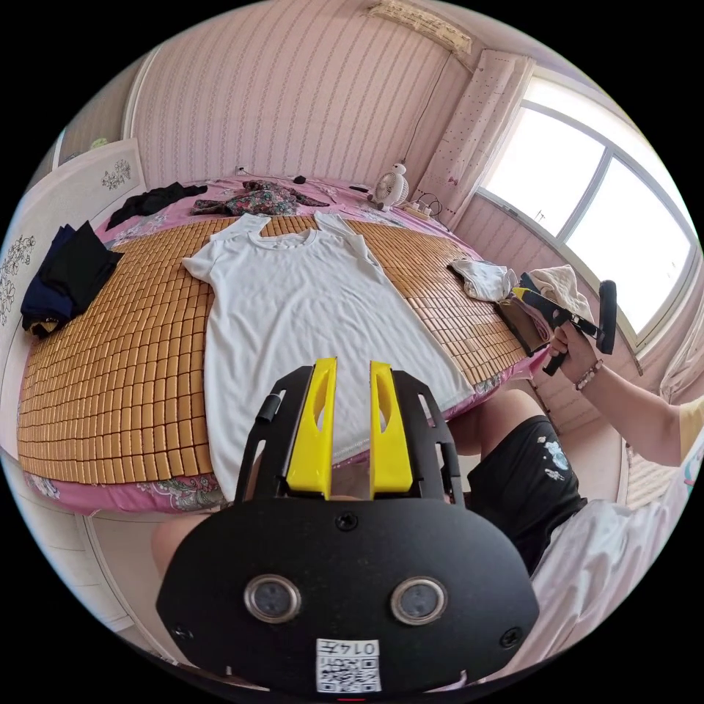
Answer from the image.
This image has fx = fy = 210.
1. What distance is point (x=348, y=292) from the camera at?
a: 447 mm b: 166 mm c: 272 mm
a
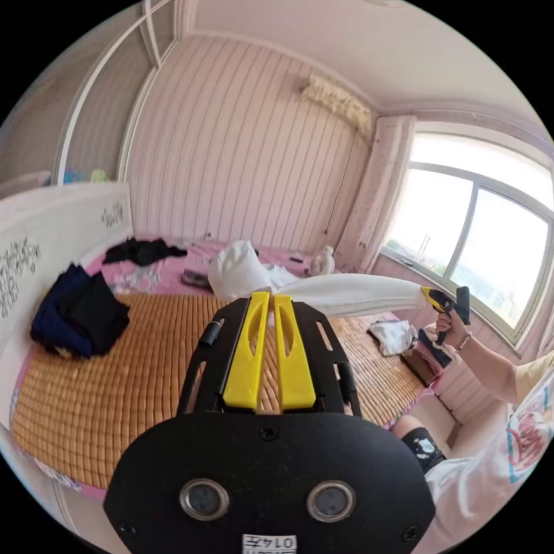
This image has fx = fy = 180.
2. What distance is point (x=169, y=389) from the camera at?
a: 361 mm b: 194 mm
a
